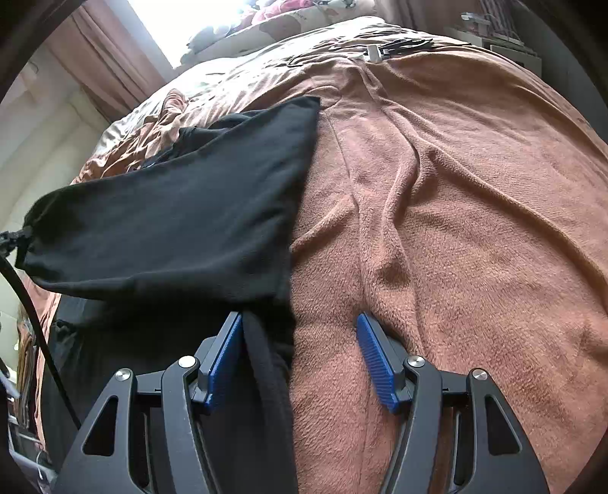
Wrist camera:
Between pixel 211,164 and pixel 402,161, the lens is nearest to pixel 402,161.
Looking through the camera, pixel 294,190 is about six inches away.
The raised sleeve near 170,220 sits six inches from the camera.
The distance between the lens and pixel 369,269 is five inches.
The picture puts pixel 227,233 at a depth of six inches.
